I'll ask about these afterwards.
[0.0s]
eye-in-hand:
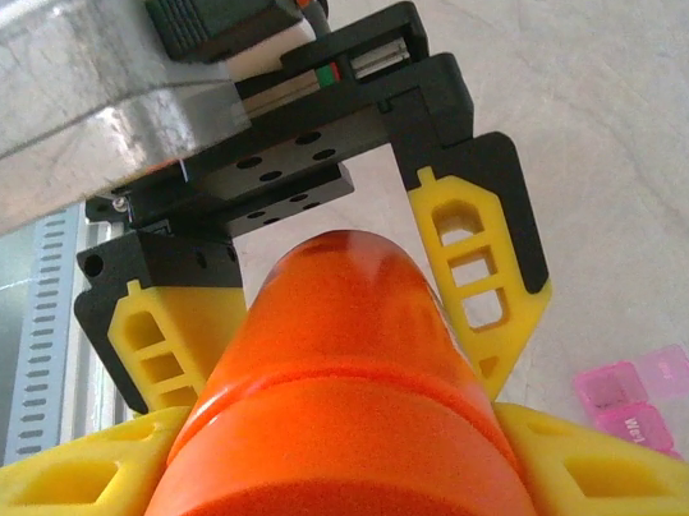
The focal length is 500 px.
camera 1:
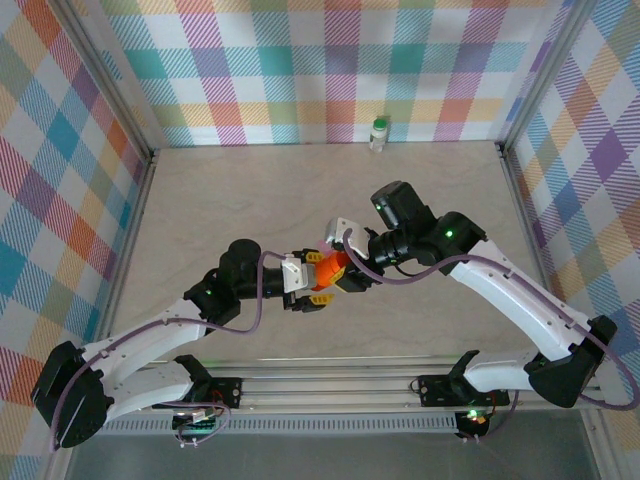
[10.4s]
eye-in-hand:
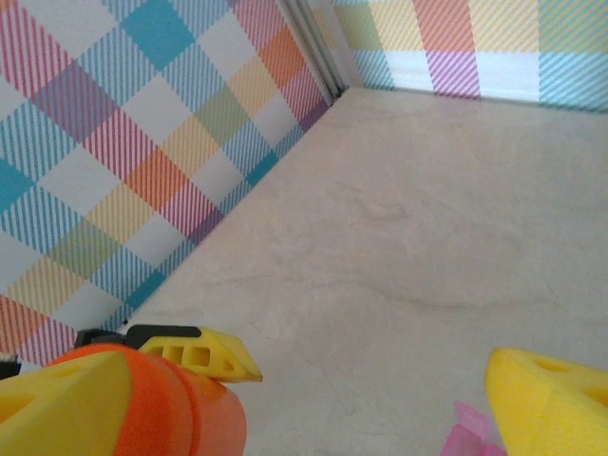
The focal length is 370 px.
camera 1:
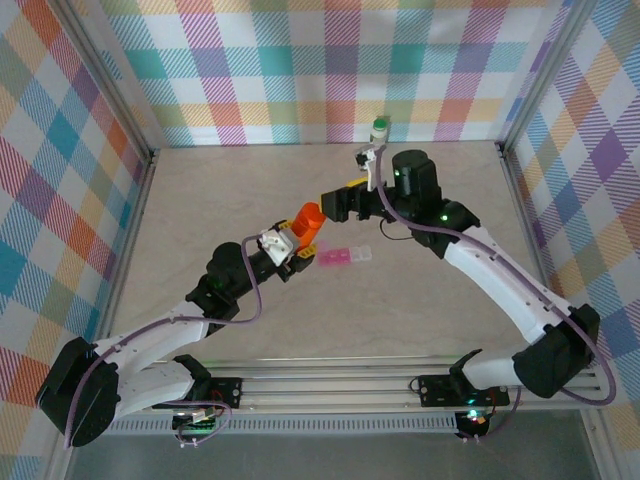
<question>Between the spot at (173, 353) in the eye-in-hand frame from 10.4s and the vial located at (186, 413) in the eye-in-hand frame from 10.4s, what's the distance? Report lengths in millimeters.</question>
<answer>around 79 mm</answer>
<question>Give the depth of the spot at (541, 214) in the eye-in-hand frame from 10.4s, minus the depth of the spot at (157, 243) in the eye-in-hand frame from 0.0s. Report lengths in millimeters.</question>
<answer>292 mm</answer>
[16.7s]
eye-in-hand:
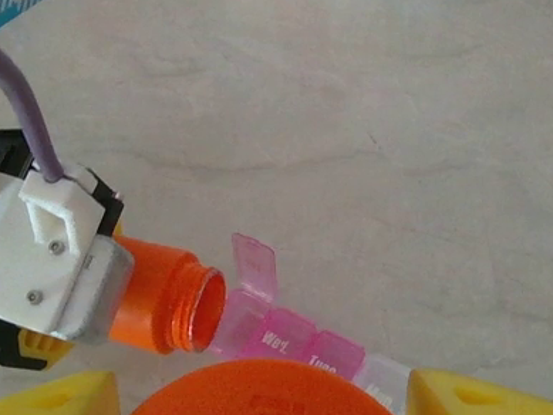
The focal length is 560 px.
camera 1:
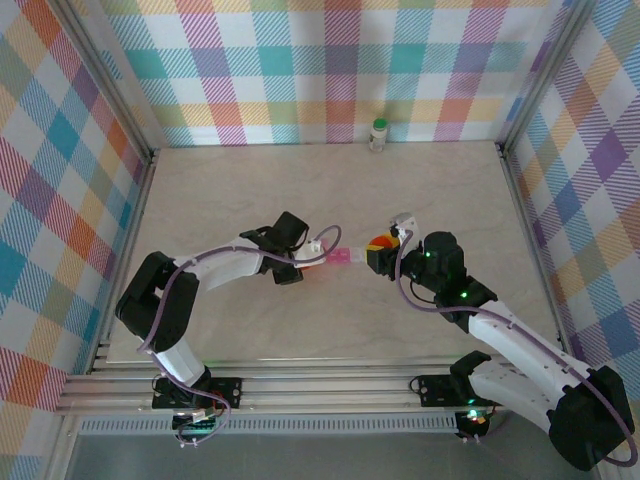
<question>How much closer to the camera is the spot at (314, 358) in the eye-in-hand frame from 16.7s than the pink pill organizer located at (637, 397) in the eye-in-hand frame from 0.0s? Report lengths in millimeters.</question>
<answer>45 mm</answer>
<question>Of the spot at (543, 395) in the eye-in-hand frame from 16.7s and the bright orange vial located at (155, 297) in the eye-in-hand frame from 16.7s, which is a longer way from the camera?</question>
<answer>the spot at (543, 395) in the eye-in-hand frame from 16.7s</answer>
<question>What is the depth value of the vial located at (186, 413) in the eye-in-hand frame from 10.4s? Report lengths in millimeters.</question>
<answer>around 114 mm</answer>
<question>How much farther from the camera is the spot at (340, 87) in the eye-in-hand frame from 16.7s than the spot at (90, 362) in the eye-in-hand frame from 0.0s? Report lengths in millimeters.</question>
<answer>84 mm</answer>
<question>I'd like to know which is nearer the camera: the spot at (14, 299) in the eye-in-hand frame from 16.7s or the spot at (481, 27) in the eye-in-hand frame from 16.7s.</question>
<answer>the spot at (14, 299) in the eye-in-hand frame from 16.7s</answer>
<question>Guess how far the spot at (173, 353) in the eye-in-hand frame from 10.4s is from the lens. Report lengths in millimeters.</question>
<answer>around 187 mm</answer>
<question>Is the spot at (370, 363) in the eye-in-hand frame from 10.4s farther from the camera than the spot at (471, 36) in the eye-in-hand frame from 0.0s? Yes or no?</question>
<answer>no</answer>
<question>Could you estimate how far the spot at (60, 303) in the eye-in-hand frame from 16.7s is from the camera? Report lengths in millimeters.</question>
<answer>around 201 mm</answer>
